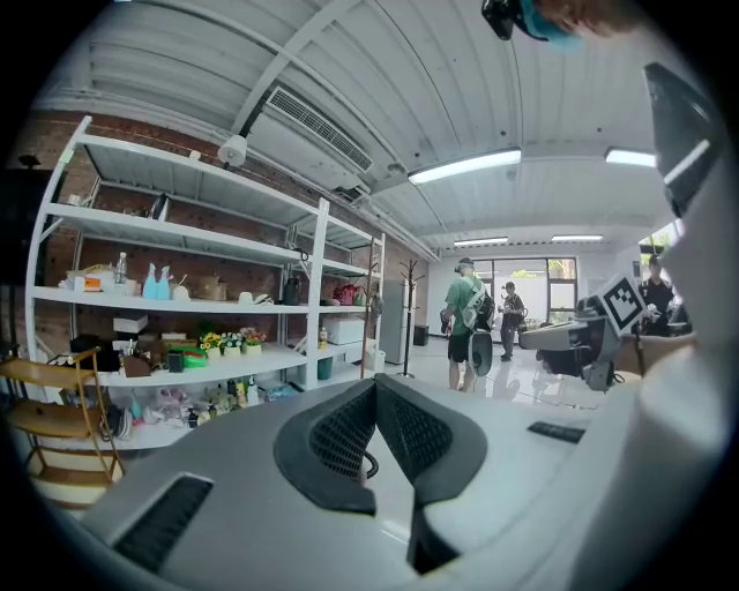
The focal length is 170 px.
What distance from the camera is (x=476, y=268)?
5069mm

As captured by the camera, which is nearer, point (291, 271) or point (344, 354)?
point (291, 271)

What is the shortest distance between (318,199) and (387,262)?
1.90 meters

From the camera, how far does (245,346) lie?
1207mm

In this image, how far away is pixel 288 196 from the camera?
1147mm

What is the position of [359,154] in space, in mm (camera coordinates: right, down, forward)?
(-143, -1520, 1560)

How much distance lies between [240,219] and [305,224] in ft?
2.15

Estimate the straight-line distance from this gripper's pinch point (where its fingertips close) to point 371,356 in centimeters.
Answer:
224.5

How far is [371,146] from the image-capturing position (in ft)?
5.43

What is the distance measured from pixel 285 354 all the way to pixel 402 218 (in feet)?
11.00

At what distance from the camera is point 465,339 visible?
1778mm

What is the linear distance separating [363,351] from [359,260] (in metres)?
1.68

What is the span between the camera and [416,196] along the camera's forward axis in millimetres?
2667

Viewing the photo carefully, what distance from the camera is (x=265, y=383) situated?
150.1 centimetres

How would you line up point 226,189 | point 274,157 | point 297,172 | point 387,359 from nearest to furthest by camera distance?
point 226,189 → point 274,157 → point 297,172 → point 387,359

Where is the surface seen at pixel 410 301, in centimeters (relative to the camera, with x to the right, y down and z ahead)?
(52.8, 8.6, 242.1)

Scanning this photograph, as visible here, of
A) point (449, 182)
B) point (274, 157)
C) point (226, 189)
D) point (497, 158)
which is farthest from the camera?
point (449, 182)

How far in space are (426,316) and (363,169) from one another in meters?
4.65

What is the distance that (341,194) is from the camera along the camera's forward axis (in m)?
2.27

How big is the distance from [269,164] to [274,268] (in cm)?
111.8

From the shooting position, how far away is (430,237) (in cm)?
436.2

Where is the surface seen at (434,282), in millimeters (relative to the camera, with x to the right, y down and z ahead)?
(1982, -437, 5410)

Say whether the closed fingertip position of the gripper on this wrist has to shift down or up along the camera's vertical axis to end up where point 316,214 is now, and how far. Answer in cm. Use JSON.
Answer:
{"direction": "up", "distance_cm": 75.7}

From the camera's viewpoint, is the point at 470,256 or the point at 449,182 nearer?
the point at 449,182

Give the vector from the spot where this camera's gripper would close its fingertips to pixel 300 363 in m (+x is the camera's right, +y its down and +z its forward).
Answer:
(-0.595, 0.495, 1.197)

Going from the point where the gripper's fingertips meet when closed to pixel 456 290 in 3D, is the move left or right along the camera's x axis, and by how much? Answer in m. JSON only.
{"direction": "right", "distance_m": 0.893}

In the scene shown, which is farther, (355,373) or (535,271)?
(535,271)
